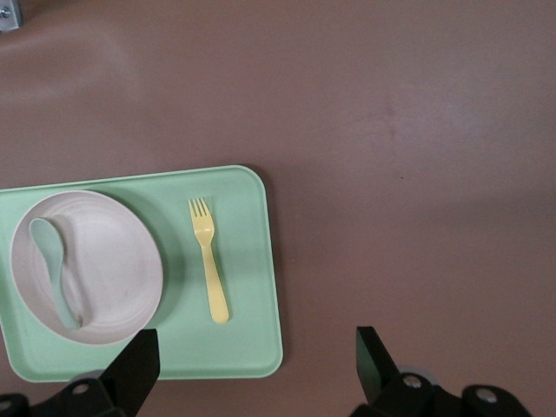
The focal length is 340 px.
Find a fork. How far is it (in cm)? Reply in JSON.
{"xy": [209, 260], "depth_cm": 40.8}
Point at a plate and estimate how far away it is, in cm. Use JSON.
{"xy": [113, 260], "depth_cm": 42.4}
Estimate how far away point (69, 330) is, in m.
0.437
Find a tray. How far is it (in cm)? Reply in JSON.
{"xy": [252, 260], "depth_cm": 40.6}
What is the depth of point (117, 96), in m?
0.393
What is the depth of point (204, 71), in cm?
37.8
